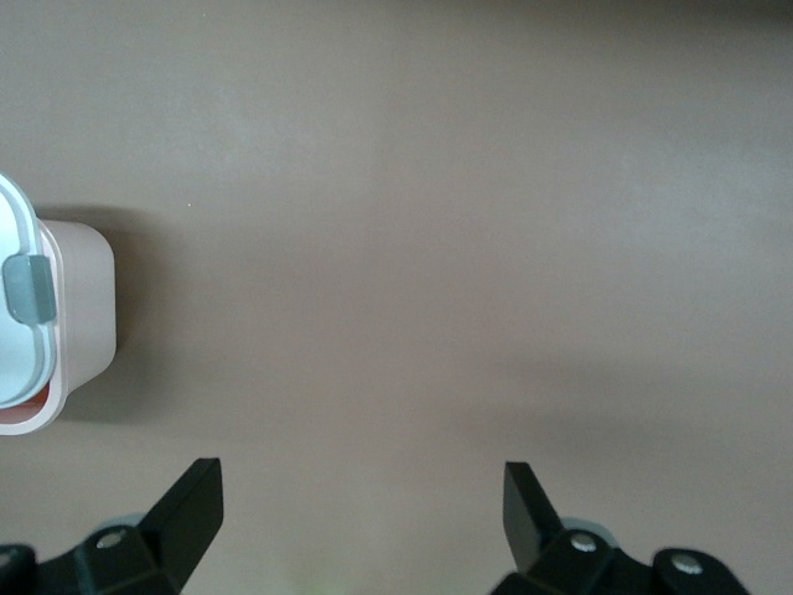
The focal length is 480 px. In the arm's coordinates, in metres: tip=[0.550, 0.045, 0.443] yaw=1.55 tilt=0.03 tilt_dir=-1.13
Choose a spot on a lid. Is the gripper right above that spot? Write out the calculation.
Lid: pixel (26, 273)
Going straight down, the gripper lands at: (397, 301)
Offset right in the picture ~ -0.332 m
Offset up in the picture ~ 0.053 m
Picture right, in the arm's axes = (cos(yaw), sin(yaw)) = (cos(1.55), sin(1.55)) = (0.021, 1.000)
Picture up, in the arm's axes = (-sin(yaw), cos(yaw)) = (-1.000, 0.021)
Move = offset right * picture right + offset up * picture up = -0.332 * (0.021, 1.000) + 0.053 * (-1.000, 0.021) = (-0.060, -0.331) m
New position = tip + move = (0.550, 0.045) + (-0.060, -0.331) = (0.490, -0.286) m
Length of the move = sqrt((-0.060)**2 + (-0.331)**2) = 0.336 m
Lined up (within 0.02 m)? 0.336 >= 0.02, so no
